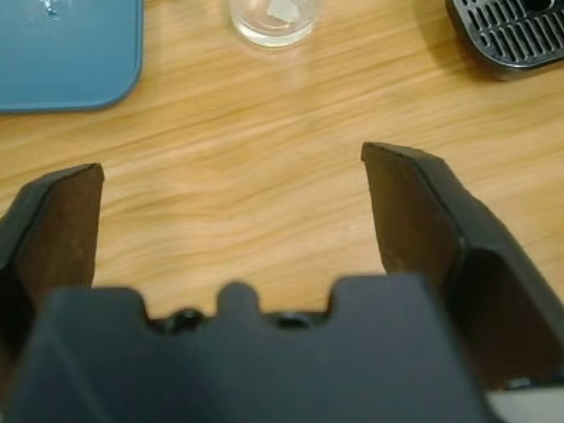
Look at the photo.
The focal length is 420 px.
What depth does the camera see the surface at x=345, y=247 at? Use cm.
27.7 cm
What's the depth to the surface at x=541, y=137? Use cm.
29.8 cm
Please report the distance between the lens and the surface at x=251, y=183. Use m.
0.280 m
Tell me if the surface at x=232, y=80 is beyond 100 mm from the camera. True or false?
True
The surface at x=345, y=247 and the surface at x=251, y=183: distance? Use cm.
7.3 cm
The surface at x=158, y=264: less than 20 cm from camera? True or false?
False
